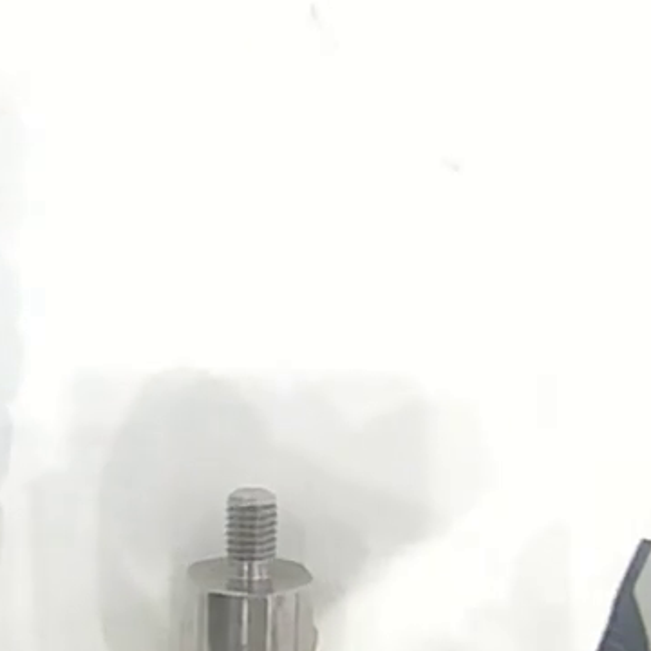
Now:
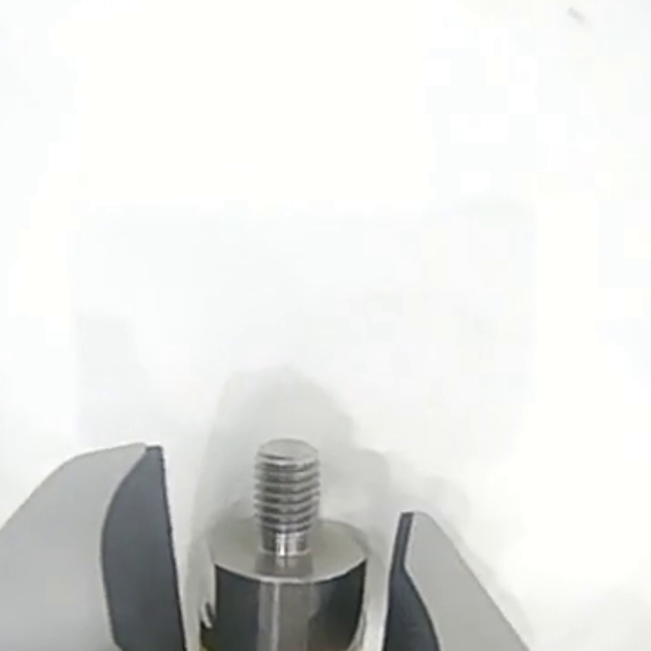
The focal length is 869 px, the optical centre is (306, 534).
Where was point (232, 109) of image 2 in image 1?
[219, 256]
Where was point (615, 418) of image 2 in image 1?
[524, 477]
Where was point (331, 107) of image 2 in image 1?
[294, 253]
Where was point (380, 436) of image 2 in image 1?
[343, 500]
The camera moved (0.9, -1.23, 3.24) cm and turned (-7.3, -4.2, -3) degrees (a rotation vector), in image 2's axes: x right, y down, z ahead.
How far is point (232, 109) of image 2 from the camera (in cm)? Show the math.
Same point in image 1: (219, 256)
Lens distortion: small
Without the rotation = (219, 256) rotated by (7.3, 4.2, 3) degrees = (299, 127)
Parallax in x = 299 - 232 = 67 px
Pixels from centre = 299 - 306 = -7 px
Depth = (focal length · move right - pixels from centre · move ahead) / parallax = (869 · 0.9 - (-7) · 3.24) / 67 = (782.1 - (-22.68)) / 67 = 804.78 / 67 = 12.0 cm
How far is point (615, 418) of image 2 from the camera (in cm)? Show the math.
Same point in image 1: (524, 477)
Lens distortion: small
Without the rotation = (524, 477) rotated by (7.3, 4.2, 3) degrees = (603, 375)
Parallax in y = 375 - 418 = -43 px
Pixels from centre = 375 - 534 = -159 px
Depth = (focal length · move down - pixels from centre · move ahead) / parallax = (869 · (-1.23) - (-159) · 3.24) / (-43) = (-1068.87 - (-515.16)) / (-43) = -553.71 / (-43) = 12.9 cm
